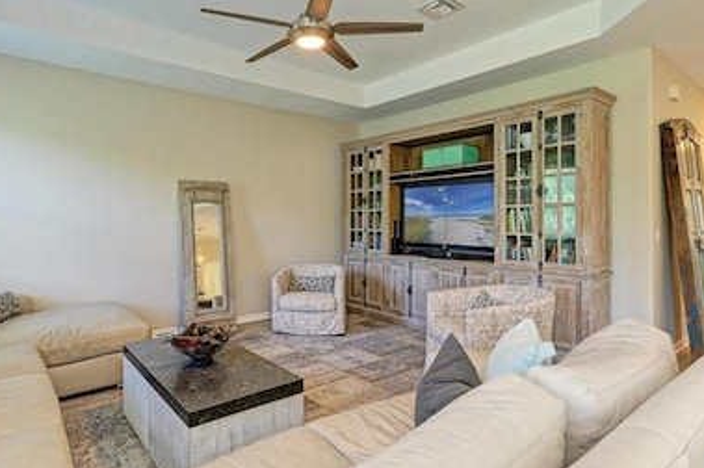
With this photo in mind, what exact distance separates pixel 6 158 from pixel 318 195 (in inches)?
131

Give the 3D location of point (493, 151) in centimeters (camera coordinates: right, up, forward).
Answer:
(138, 85, 460)

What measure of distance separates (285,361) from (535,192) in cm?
261

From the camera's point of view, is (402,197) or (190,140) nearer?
(190,140)

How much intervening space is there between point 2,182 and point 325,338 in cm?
319

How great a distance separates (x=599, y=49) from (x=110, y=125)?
4262mm

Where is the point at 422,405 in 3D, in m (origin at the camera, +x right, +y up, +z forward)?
(0.22, -0.56, 1.51)

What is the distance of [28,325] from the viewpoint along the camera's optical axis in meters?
2.79

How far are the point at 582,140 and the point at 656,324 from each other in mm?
1613

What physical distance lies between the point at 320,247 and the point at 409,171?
147 centimetres

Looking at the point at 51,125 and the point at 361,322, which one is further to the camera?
the point at 361,322

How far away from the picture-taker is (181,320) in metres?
4.42

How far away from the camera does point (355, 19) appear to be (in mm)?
3512

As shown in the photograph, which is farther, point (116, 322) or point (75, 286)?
point (75, 286)

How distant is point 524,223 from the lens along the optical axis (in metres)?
4.17

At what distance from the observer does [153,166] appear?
419 cm

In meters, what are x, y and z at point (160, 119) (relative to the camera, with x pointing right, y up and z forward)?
(-1.95, 1.16, 4.21)

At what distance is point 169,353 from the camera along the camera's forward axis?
246cm

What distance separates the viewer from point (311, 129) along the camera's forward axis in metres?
5.51

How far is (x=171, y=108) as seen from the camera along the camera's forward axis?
169 inches

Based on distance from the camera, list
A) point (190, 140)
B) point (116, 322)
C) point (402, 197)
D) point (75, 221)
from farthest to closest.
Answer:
point (402, 197)
point (190, 140)
point (75, 221)
point (116, 322)

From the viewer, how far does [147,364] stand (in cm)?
226

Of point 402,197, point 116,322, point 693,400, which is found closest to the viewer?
point 693,400
